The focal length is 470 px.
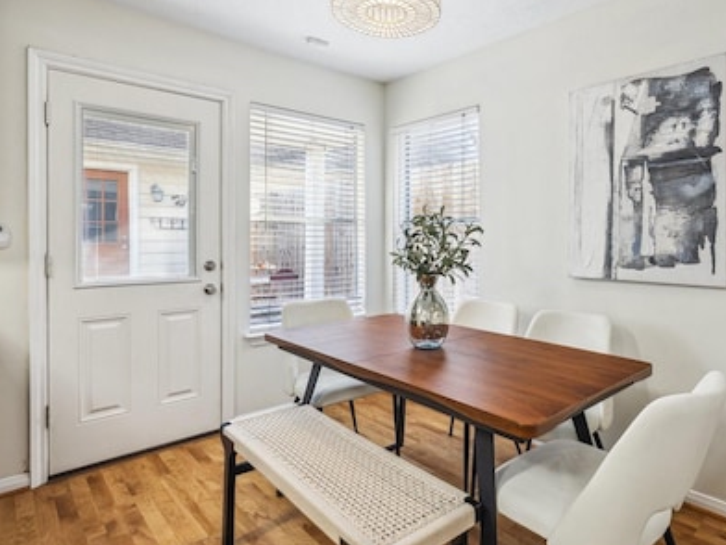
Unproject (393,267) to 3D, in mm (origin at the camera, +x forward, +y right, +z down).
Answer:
(3868, 282, -46)

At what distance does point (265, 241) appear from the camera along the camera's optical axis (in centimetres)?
339

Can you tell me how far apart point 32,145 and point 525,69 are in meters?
2.64

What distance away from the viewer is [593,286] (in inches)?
93.1

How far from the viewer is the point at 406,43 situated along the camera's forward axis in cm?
298

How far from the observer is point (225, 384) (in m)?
3.24

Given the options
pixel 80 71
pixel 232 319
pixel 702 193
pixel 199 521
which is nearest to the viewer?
pixel 702 193

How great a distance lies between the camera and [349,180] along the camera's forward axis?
3.74 meters

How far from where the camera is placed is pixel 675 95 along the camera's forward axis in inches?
76.0

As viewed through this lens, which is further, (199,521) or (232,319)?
(232,319)

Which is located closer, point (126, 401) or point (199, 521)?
point (199, 521)

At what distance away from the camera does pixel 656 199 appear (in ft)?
6.63

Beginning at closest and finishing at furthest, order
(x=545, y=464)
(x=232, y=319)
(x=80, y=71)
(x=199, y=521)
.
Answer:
(x=545, y=464) → (x=199, y=521) → (x=80, y=71) → (x=232, y=319)

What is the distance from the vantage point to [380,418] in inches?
130

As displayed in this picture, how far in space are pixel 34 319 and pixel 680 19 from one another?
11.3 ft

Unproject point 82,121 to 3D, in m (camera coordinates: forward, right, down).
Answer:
(2.75, -1.44, -0.81)

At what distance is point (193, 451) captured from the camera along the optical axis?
118 inches

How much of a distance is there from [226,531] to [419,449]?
1.13 meters

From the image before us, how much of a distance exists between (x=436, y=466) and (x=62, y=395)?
1.96 metres

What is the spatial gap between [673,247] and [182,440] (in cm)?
294

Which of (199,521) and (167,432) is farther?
(167,432)

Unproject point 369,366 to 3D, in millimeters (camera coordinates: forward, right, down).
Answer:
(1720, 41, 327)

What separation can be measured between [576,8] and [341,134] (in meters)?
1.90
